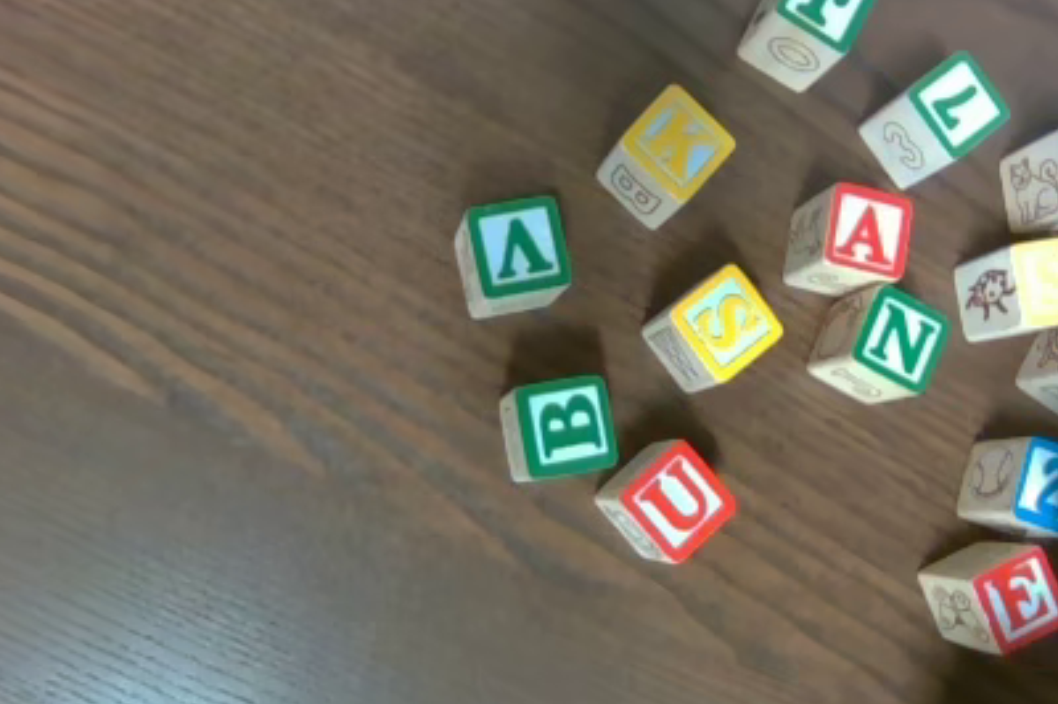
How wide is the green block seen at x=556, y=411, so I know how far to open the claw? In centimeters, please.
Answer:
3cm, roughly.
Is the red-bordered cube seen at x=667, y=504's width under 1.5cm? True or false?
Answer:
False
